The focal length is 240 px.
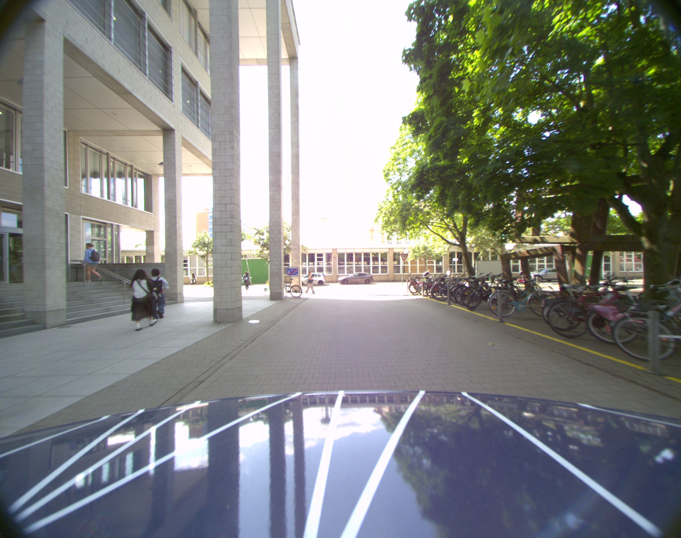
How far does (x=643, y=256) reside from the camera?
5.86 meters

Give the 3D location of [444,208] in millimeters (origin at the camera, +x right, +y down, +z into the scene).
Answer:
(3063, -1878, 7165)

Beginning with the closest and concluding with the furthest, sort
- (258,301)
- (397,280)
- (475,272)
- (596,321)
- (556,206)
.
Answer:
(596,321) → (556,206) → (258,301) → (475,272) → (397,280)

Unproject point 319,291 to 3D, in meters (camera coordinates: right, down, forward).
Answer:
(-2.01, 1.74, 21.01)

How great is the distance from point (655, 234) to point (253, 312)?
11.8m

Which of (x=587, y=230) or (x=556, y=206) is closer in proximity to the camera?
(x=556, y=206)

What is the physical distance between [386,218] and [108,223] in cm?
1702

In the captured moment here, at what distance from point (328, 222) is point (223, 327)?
58.6 meters

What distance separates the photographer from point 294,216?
17523 millimetres

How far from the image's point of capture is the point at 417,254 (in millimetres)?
28160

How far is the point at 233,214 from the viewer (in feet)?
22.4

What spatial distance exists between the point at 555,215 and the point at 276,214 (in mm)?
10743

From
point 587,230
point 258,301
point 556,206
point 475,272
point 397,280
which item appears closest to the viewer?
point 556,206

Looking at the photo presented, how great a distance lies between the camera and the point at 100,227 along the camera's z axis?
14392 millimetres

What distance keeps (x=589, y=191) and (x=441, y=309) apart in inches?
215

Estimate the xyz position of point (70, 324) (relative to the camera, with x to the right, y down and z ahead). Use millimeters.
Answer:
(-8519, 1649, 7498)

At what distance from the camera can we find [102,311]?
8.87 metres

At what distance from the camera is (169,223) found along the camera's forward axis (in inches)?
479

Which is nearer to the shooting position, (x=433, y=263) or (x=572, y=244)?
(x=572, y=244)

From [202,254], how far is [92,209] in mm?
21222

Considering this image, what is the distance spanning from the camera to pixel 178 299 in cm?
1238

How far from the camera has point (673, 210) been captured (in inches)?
231
